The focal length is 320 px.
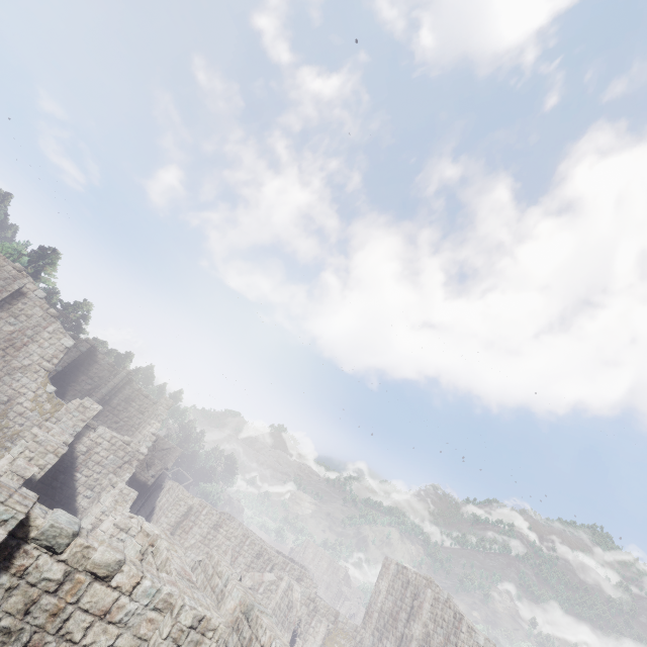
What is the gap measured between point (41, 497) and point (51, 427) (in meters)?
7.31

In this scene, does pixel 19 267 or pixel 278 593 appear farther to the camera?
pixel 278 593

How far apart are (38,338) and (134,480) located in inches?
891

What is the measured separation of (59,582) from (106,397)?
2932cm

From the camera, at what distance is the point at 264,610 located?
1177 cm

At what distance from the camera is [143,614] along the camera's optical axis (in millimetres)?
6957

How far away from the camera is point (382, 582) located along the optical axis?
101ft

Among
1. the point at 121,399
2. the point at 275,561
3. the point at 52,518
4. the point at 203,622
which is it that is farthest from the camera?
the point at 121,399

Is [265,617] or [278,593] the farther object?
[278,593]

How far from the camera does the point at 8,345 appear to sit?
21266 millimetres

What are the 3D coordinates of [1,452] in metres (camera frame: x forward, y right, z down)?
(20.16, -20.06, 8.03)

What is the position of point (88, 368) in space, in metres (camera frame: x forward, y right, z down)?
(31.00, -22.52, 4.31)

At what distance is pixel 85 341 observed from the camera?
30.4 metres

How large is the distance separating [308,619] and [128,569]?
27436 mm

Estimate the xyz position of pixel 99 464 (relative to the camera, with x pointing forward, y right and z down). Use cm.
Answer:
(2270, -1571, 990)

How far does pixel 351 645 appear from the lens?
27.7m

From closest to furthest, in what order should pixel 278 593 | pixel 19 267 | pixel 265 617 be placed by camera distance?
pixel 265 617 → pixel 19 267 → pixel 278 593

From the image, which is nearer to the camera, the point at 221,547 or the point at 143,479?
the point at 221,547

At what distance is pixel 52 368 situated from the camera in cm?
2223

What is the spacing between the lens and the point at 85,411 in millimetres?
22562

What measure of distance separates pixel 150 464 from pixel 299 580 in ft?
80.7

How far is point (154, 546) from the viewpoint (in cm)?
1082

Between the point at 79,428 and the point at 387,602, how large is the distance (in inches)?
1178
